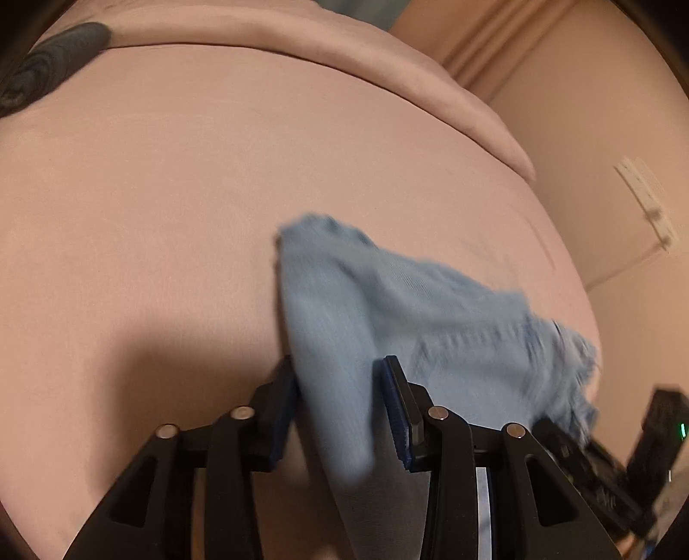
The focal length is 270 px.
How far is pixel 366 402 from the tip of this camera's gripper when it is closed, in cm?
3.1

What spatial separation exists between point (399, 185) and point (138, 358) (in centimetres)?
25.4

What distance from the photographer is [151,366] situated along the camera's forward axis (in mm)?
90

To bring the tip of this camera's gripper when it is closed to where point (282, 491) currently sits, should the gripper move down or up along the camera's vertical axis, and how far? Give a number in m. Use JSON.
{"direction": "down", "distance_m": 0.048}

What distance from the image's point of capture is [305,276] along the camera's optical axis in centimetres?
13.1

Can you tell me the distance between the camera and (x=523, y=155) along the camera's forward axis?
2.096ft

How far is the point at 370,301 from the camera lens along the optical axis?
0.136m

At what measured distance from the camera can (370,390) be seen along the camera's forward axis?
0.349ft

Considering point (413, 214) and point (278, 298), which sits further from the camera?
point (413, 214)

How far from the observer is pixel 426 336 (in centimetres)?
14.1

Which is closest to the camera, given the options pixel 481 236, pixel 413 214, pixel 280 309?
pixel 280 309

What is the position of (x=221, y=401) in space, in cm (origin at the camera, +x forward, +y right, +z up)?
(9.8, -5.0, -4.4)

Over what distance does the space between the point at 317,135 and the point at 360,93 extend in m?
0.239

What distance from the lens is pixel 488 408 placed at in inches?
5.50

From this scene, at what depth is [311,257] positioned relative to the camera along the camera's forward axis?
0.138m

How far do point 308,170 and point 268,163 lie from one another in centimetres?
3.3

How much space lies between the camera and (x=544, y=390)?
0.494 feet

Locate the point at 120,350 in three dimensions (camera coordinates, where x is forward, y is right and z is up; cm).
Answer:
(8.5, -9.6, -2.3)

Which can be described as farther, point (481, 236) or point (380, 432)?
point (481, 236)

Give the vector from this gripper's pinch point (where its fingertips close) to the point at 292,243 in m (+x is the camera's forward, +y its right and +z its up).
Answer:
(0.011, -0.026, 0.063)

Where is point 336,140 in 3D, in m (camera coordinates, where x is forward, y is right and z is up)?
(0.240, -0.005, 0.157)

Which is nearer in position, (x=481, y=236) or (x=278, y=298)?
(x=278, y=298)

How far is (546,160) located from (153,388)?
1.507m

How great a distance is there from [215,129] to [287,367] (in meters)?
0.200

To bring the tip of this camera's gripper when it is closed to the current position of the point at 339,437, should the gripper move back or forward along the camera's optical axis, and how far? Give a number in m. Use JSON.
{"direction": "back", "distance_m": 0.038}

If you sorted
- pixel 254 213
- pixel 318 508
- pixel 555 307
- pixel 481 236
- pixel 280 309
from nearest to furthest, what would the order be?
pixel 318 508 < pixel 280 309 < pixel 254 213 < pixel 481 236 < pixel 555 307

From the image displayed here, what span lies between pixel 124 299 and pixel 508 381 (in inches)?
8.83
